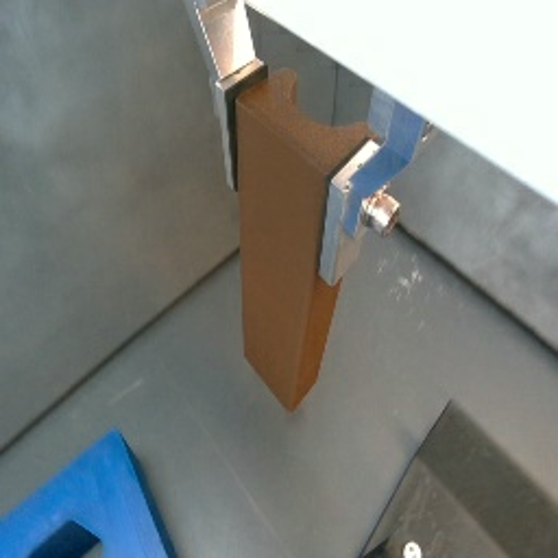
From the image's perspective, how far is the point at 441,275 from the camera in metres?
0.338

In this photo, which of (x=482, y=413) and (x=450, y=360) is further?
(x=450, y=360)

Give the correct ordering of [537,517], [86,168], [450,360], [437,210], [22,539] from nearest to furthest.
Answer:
[22,539]
[537,517]
[86,168]
[450,360]
[437,210]

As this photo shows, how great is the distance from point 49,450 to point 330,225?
0.249 metres

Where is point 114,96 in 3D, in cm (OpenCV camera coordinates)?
(-12.7, -11.0, 27.2)

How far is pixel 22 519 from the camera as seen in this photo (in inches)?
7.16

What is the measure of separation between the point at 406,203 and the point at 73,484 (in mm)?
336

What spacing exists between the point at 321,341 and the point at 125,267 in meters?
0.176

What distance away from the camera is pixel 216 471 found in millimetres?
244

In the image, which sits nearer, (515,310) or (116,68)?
(116,68)

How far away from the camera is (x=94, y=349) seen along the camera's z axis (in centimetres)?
27.0

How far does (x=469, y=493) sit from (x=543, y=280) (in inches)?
6.53

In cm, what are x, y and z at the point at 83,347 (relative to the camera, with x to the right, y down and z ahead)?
(-14.8, 4.1, 26.5)

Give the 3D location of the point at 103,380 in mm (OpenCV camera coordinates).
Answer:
(-137, 62, 274)

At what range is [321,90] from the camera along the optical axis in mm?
388

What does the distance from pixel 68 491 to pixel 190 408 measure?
3.65 inches

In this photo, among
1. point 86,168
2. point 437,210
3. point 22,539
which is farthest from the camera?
point 437,210

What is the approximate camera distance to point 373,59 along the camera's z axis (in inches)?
3.06

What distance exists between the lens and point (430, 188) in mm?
344

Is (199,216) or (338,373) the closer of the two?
(338,373)

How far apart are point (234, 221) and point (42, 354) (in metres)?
0.178

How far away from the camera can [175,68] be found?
0.976ft

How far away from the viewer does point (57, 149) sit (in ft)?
0.827
